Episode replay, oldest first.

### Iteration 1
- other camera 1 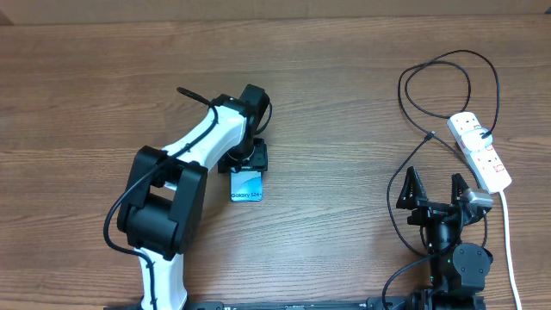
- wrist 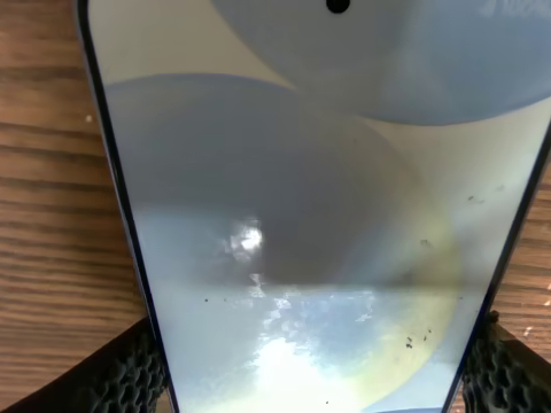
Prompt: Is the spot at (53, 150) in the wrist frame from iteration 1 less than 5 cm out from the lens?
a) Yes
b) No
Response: b)


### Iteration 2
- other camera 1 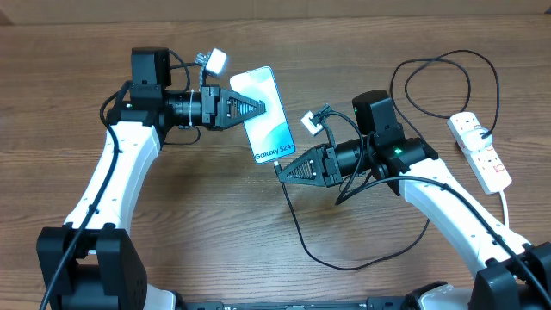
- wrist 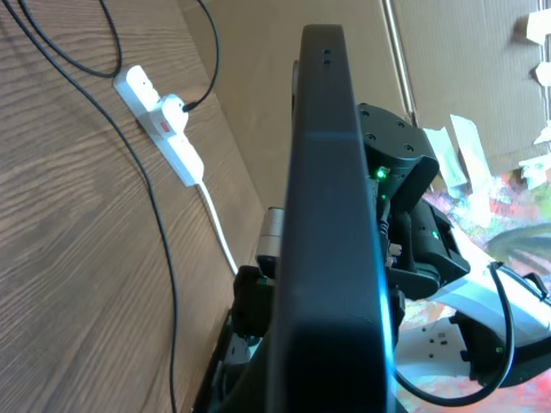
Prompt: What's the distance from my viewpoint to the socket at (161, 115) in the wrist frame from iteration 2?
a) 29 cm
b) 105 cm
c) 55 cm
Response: c)

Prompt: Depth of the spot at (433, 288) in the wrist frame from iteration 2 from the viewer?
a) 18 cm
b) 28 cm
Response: b)

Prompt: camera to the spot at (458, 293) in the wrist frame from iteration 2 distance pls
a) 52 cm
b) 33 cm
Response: b)

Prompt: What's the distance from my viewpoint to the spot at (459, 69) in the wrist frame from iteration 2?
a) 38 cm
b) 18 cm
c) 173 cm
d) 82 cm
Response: d)

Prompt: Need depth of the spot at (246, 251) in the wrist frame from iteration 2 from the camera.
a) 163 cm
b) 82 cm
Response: b)

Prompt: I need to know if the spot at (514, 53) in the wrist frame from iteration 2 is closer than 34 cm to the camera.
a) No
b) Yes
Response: a)

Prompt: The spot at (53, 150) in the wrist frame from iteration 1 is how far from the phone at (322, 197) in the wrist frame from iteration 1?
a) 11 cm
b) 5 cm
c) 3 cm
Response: b)

